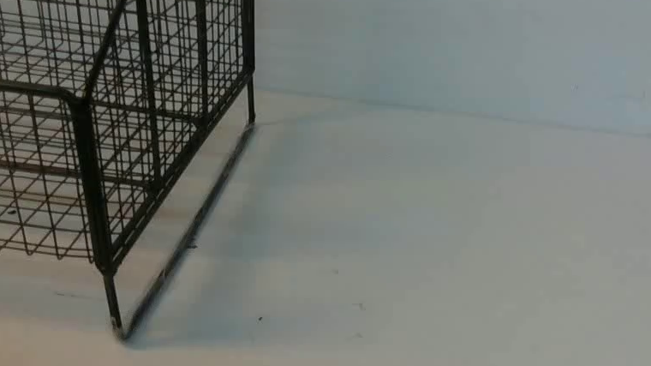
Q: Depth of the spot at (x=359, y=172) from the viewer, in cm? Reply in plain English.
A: The camera is separated from the spot at (x=359, y=172) by 51 cm.
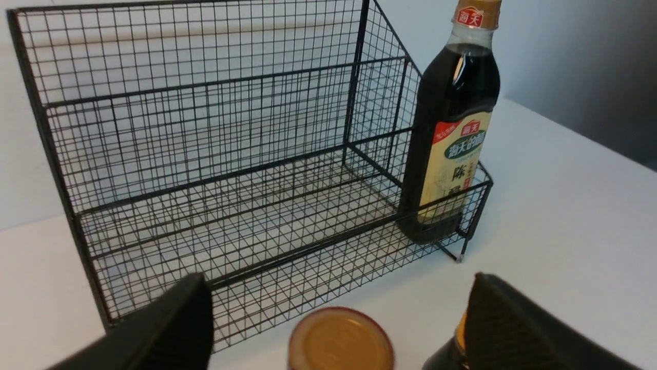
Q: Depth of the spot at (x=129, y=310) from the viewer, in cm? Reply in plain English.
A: The camera is separated from the spot at (x=129, y=310) by 46 cm.
